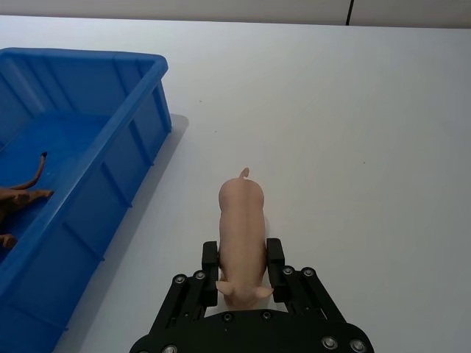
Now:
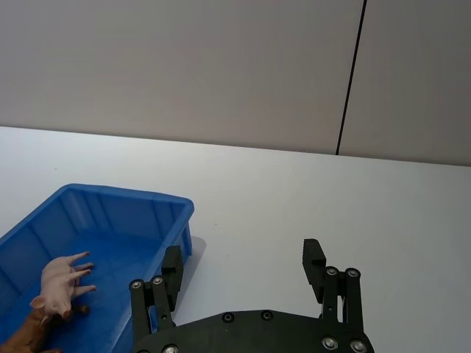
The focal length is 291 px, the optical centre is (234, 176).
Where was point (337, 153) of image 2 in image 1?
[347, 23]
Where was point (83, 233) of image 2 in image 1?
[39, 117]
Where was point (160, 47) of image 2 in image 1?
out of view
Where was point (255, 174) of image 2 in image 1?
[246, 50]
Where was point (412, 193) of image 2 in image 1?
[438, 61]
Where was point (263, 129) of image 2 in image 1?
out of view
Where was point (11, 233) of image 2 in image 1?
out of view
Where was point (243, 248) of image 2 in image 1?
[234, 124]
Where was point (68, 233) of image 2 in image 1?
[18, 114]
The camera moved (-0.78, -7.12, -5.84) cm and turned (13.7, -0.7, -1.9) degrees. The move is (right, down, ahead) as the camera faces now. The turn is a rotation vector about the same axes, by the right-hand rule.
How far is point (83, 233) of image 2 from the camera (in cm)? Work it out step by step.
In image 1: (39, 117)
Lens distortion: small
Corrected for the turn = (39, 117) rotated by (-13.7, 0.7, 1.9) degrees = (49, 181)
Shift in y = 181 − 233 = -52 px
Pixels from centre = 181 − 176 = 5 px
Depth = (focal length × move down − pixels from centre × move ahead) / shift = (291 × (-7.12) − 5 × (-5.84)) / (-52) = (-2071.92 − (-29.2)) / (-52) = -2042.72 / (-52) = 39.3 cm
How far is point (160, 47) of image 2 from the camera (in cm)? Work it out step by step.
In image 1: out of view, so can't triangulate
Depth by eye ≈ 49.4 cm
